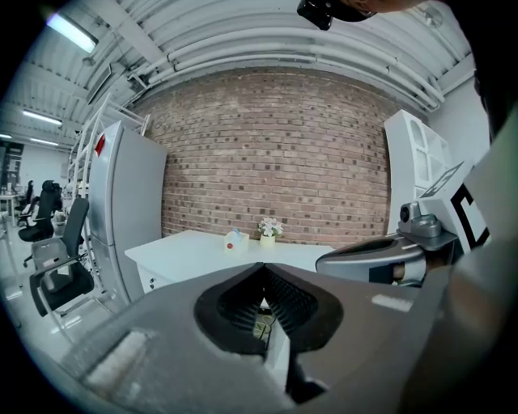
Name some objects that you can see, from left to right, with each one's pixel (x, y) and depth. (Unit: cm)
1. white tissue box: [234, 242], 63.2 cm
2. flower pot: [266, 242], 78.0 cm

